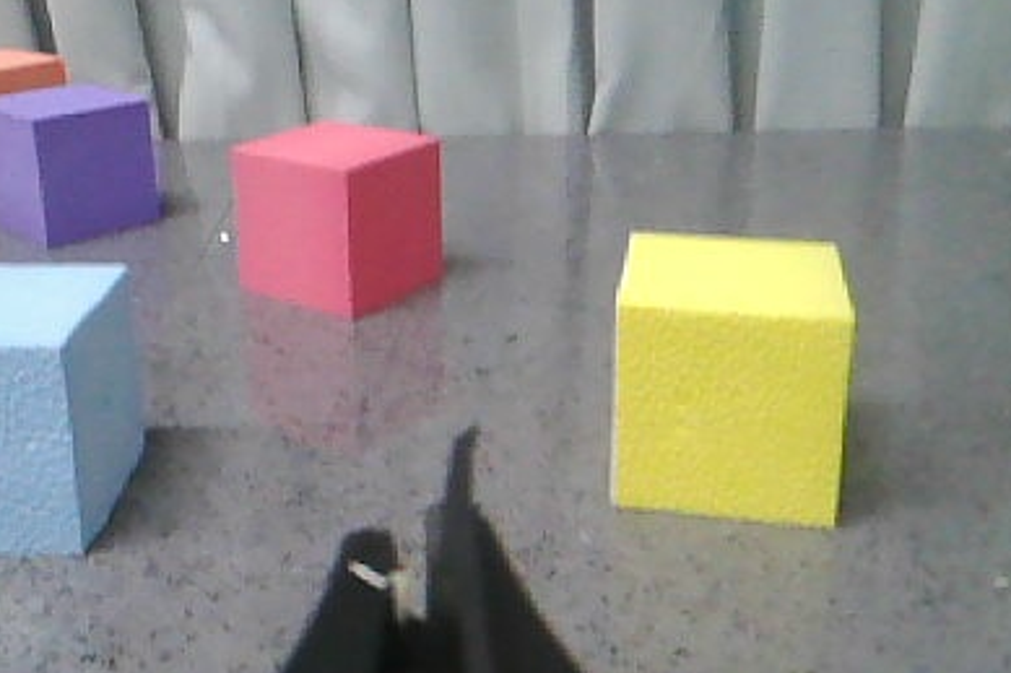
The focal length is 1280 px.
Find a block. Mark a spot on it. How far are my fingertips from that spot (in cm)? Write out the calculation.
Where the fingertips would meet: at (430, 622), depth ≈ 11.7 cm
Block: at (736, 326), depth ≈ 33.0 cm
Ahead = object depth − fingertip depth = 33.0 − 11.7 = 21.3 cm
Right of the fingertips ≈ 8.4 cm
Down from the fingertips ≈ -1.8 cm
Straight-line distance = √(ahead² + right² + down²) = √(21.3² + 8.4² + (-1.8)²) = 23.0 cm
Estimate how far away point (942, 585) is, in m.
0.315
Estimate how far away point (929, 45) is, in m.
0.753
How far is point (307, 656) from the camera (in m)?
0.089
